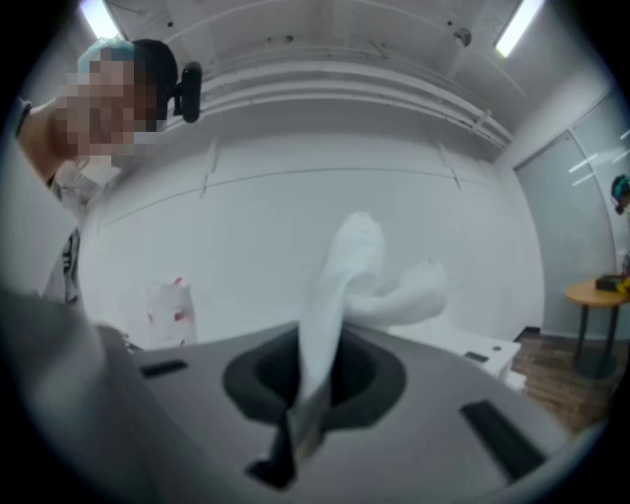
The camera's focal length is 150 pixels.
Can you tell if the spot at pixel (252, 223) is more than 100 in away from the camera? True or false?
false
nearer the camera? the spot at pixel (390, 257) or the spot at pixel (435, 157)
Answer in a sentence.
Between the spot at pixel (390, 257) and the spot at pixel (435, 157), the one that comes first in depth is the spot at pixel (390, 257).
How far away does the spot at pixel (233, 197) sit from the point where this was shot? No need to be exact. Answer in a sentence.
By my estimate, the spot at pixel (233, 197) is 42 in from the camera.
In this picture, how far from the camera is the spot at pixel (454, 268)? No need to be exact. Answer in a sentence.
Looking through the camera, the spot at pixel (454, 268) is about 39 in away.
Find the distance between the spot at pixel (246, 206) and the camera. No need to be exact. Answer in a sentence.
From the lens, the spot at pixel (246, 206) is about 41 in away.
Give me the range from the camera to the spot at pixel (288, 222). No need to be exact. Answer in a sentence.
The spot at pixel (288, 222) appears at a camera distance of 40 in.
